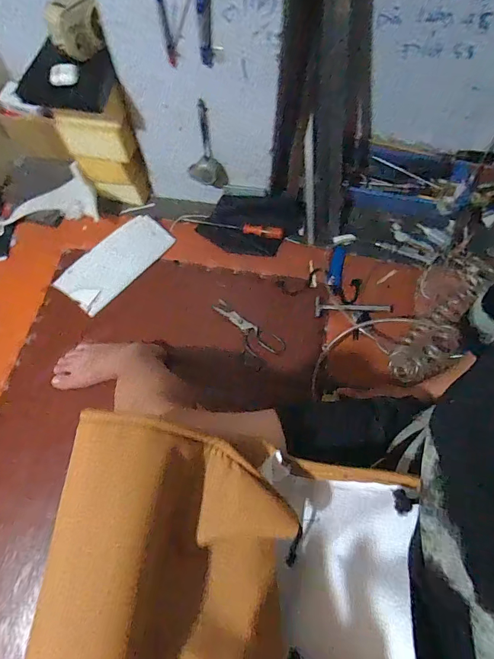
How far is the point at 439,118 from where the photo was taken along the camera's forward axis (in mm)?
1029

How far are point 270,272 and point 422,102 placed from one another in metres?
0.604

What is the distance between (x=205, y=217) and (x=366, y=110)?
51.5 cm

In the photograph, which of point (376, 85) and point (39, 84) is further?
point (376, 85)

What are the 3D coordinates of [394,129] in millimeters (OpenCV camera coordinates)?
(409, -555, 1055)

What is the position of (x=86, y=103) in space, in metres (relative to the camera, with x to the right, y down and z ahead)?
(-0.333, -0.470, 0.790)

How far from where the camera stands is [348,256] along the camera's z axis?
39.81 inches

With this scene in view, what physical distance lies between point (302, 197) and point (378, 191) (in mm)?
244

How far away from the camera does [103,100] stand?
2.613 ft

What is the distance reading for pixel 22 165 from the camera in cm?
104.2

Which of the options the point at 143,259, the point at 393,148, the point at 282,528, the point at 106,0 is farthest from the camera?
the point at 393,148

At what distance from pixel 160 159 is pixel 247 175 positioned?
21.8 cm

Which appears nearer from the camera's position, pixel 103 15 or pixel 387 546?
pixel 387 546

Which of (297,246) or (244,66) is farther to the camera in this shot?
(297,246)

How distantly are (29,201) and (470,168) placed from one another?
125.4 cm

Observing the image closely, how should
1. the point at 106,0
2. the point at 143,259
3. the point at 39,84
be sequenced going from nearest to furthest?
the point at 106,0 → the point at 39,84 → the point at 143,259

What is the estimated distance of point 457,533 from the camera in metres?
0.283

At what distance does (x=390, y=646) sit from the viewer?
30.4cm

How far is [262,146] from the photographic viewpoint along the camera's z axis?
89.1 centimetres

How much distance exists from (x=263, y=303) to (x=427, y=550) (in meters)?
0.678

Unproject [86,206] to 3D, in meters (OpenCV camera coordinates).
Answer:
(-0.433, -0.331, 1.024)

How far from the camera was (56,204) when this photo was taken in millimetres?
1013

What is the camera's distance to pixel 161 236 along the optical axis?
3.200 ft
